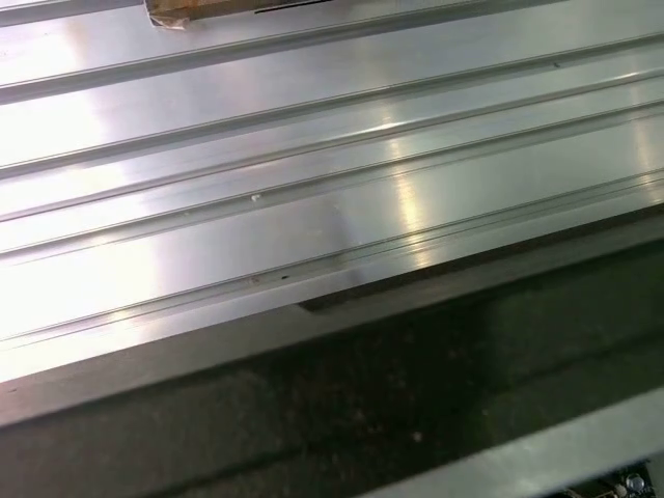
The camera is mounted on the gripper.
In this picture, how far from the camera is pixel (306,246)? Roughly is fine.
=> Pixel (306,246) sits about 22 cm away.
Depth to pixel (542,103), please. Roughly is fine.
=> I'd say 24 cm.
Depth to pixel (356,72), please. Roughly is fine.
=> 22 cm, roughly.
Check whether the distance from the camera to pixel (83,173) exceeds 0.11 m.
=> Yes.
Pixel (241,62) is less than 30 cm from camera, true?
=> Yes.
